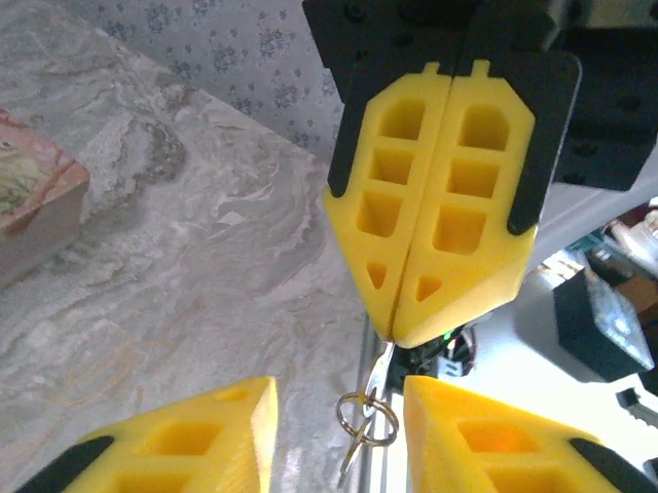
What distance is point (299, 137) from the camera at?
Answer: 28.9 in.
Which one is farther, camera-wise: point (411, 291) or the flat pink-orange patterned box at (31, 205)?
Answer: The flat pink-orange patterned box at (31, 205).
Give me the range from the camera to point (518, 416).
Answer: 2.8 in.
